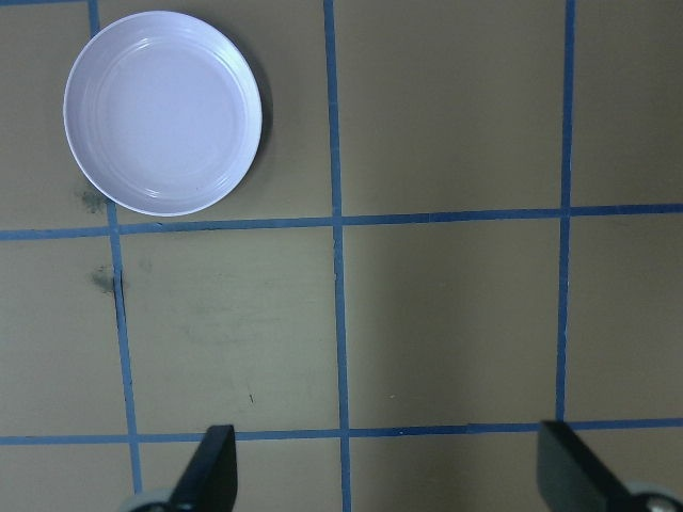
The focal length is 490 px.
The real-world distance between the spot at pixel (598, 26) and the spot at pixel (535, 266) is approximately 25 centimetres.
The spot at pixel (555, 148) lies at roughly 51 centimetres from the camera.
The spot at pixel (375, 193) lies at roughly 52 centimetres from the camera.
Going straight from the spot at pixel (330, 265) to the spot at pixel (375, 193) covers 9 centimetres.
